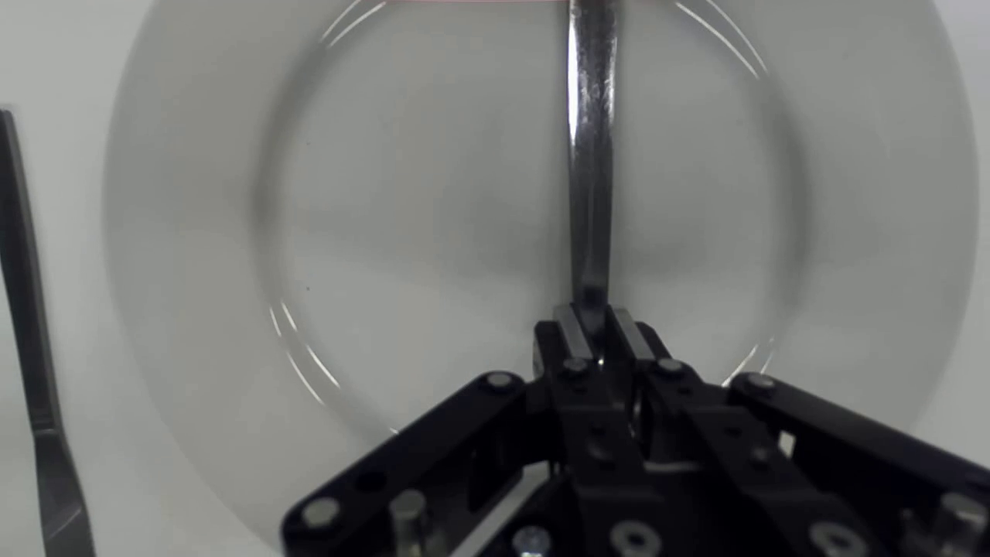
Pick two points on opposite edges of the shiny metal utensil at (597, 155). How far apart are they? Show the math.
Actual size: about 1.4 cm
Endpoints: (569, 155), (613, 156)
Size in pixels = sqrt((613 - 569)^2 + (156 - 155)^2) = 44 px
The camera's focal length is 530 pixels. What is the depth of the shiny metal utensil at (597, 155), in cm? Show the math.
Depth = focal length * actual size / size in pixels = 530 * 1.4 / 44 = 16.9 cm
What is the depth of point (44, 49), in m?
0.187
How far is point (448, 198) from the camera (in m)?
0.177
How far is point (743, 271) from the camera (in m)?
0.169
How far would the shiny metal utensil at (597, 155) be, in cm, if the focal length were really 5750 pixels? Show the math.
Depth = focal length * actual size / size in pixels = 5750 * 1.4 / 44 = 183.0 cm
